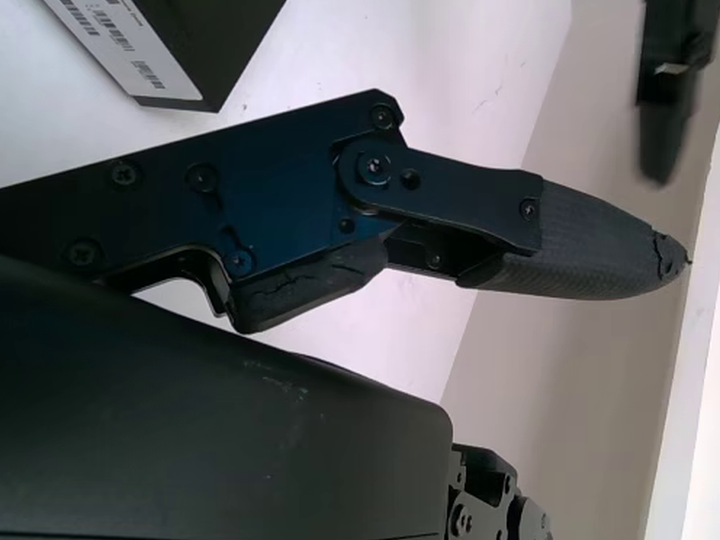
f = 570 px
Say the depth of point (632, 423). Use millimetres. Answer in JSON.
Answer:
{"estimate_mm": 814}
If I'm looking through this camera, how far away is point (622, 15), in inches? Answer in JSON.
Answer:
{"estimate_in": 40.1}
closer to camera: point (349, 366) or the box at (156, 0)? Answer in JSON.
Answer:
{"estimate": "box at (156, 0)"}
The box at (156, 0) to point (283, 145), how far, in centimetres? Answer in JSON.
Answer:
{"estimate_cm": 14.0}
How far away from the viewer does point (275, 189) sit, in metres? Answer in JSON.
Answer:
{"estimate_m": 0.083}
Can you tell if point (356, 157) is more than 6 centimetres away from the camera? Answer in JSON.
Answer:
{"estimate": true}
